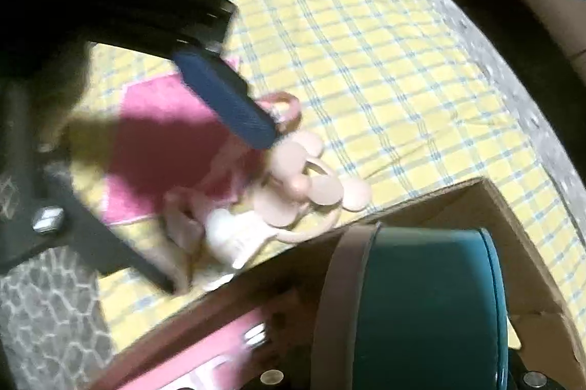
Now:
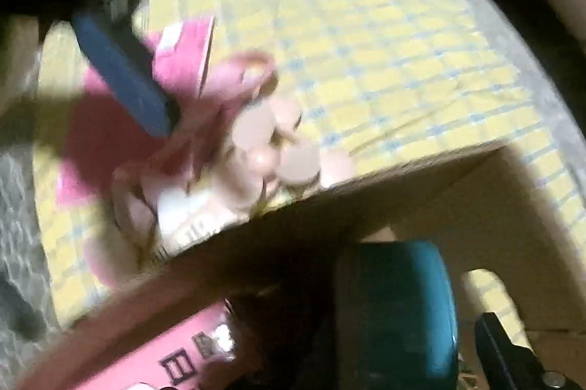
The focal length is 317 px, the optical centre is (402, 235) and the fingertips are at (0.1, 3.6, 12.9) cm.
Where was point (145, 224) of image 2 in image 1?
[196, 238]
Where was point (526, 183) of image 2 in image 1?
[504, 206]
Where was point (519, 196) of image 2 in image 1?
[498, 216]
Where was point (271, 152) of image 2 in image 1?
[303, 179]
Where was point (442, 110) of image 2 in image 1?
[440, 138]
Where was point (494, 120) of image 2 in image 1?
[484, 144]
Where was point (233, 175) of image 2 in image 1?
[272, 199]
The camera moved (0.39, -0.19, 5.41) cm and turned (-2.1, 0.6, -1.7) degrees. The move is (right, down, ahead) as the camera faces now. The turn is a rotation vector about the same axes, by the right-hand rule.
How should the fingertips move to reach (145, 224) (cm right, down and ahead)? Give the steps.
In image 1: (196, 238)
Lens distortion: too large to triangulate
Depth ≈ 16.0 cm
Right of the camera ≈ -17.2 cm
Down from the camera ≈ -0.7 cm
From the fingertips = (right, down, depth) - fingertips = (-17.2, -0.7, 16.0) - (0.1, 3.6, 12.9) = (-17.3, -4.3, 3.1) cm
If I closed now, would that point be between the fingertips? no
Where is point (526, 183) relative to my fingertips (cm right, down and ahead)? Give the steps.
In image 1: (504, 206)
Lens distortion: too large to triangulate
Depth ≈ 11.3 cm
Right of the camera ≈ 4.7 cm
Down from the camera ≈ -2.0 cm
From the fingertips = (right, down, depth) - fingertips = (4.7, -2.0, 11.3) - (0.1, 3.6, 12.9) = (4.6, -5.6, -1.6) cm
If I closed now, would that point be between the fingertips? no
